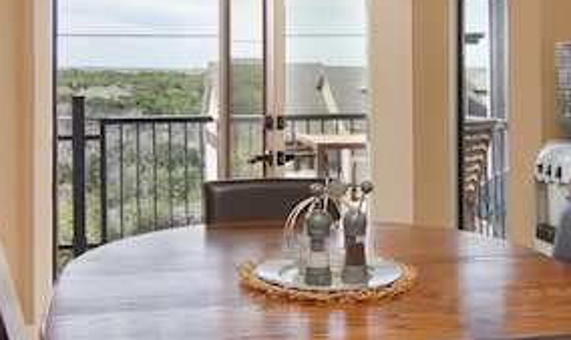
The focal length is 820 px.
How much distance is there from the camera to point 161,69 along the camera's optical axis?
535 cm

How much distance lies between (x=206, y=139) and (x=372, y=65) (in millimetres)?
1580

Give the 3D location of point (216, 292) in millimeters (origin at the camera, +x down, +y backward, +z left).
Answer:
(262, -1767, 147)

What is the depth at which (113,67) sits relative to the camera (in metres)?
5.25

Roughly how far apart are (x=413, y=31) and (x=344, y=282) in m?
2.51

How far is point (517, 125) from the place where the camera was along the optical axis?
3.81 meters

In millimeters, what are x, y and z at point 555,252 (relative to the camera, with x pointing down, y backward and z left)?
(230, -2260, -755)

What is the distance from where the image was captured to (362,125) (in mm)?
4428

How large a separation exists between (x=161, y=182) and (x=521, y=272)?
378 centimetres

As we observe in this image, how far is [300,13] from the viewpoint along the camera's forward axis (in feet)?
13.6

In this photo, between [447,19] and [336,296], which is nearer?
[336,296]

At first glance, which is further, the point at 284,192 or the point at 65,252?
the point at 65,252

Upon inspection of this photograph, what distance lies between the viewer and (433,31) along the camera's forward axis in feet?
13.3

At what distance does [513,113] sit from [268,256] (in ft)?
6.85

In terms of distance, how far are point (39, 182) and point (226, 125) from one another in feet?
2.93

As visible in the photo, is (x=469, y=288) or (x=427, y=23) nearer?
(x=469, y=288)

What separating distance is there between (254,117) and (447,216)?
1117mm

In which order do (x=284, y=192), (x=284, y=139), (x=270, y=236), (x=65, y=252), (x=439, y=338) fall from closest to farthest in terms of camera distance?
1. (x=439, y=338)
2. (x=270, y=236)
3. (x=284, y=192)
4. (x=284, y=139)
5. (x=65, y=252)

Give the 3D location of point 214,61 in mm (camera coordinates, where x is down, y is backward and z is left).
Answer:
(-658, -5043, 429)

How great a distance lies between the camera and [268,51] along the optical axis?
3.48 meters

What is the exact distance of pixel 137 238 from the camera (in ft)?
7.91

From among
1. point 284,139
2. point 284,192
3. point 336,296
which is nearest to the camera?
point 336,296

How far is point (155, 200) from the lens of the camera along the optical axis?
543 centimetres
